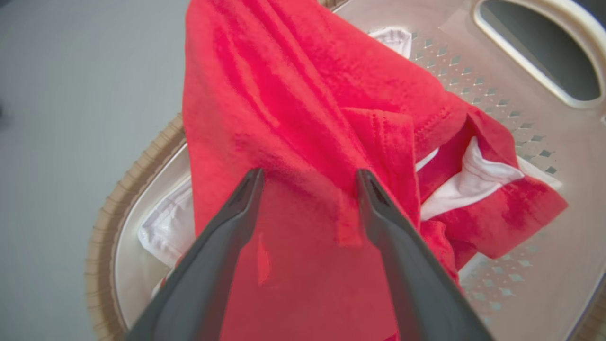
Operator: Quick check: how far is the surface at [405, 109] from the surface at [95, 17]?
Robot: The actual distance between the surface at [405, 109] and the surface at [95, 17] is close to 40.8 centimetres.
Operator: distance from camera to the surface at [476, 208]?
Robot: The estimated depth of the surface at [476, 208] from the camera is 14.5 centimetres.
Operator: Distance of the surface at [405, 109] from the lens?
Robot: The distance between the lens and the surface at [405, 109] is 11.8 centimetres.
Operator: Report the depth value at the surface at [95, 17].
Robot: From the lens, the surface at [95, 17] is about 29.4 centimetres away.
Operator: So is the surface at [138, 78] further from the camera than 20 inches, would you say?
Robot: No.
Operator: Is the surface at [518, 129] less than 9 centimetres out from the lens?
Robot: No.
